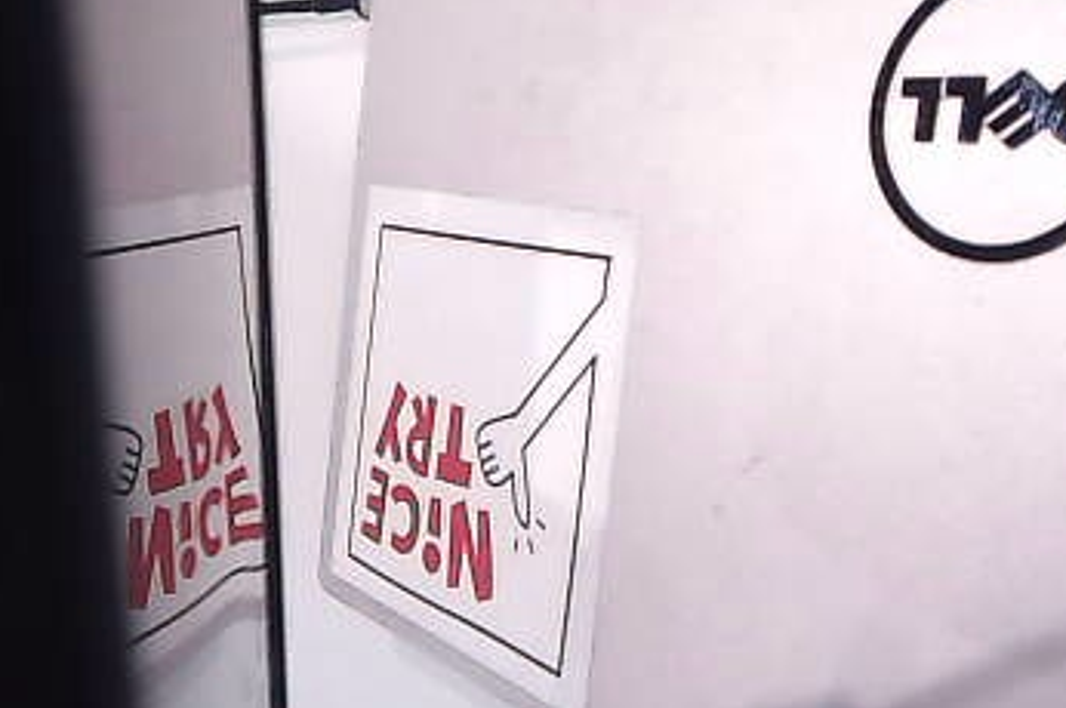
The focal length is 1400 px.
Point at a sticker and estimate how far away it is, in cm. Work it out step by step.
Pixel: (479, 432)
Opposite edges: (453, 649), (504, 205)
Apparent size = sqrt((504 - 453)^2 + (649 - 205)^2) = 447 px
Real size ≈ 9.0 cm
Depth = focal length * real size / apparent size = 1400 * 9.0 / 447 = 28.2 cm
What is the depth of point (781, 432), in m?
0.213
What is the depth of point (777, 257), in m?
0.214
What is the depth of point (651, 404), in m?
0.237
